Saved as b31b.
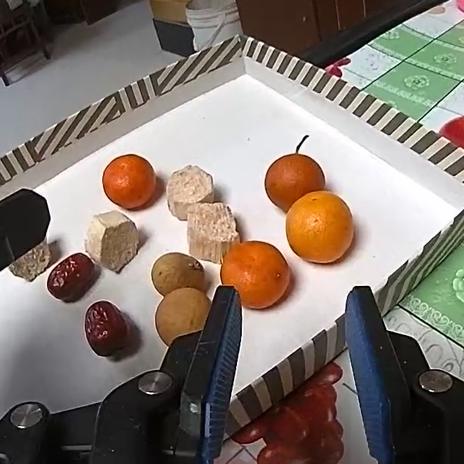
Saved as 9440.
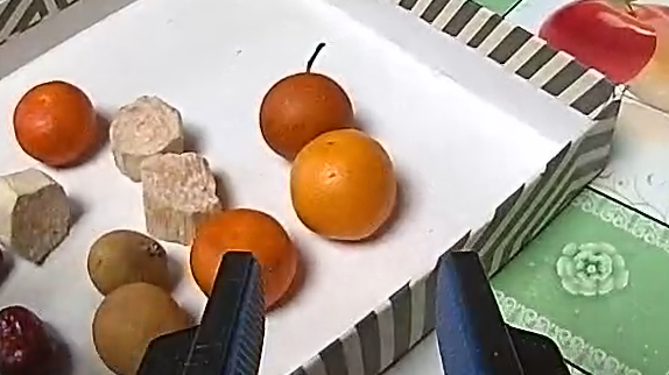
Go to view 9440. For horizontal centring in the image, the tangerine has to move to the right.
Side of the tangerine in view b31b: left.
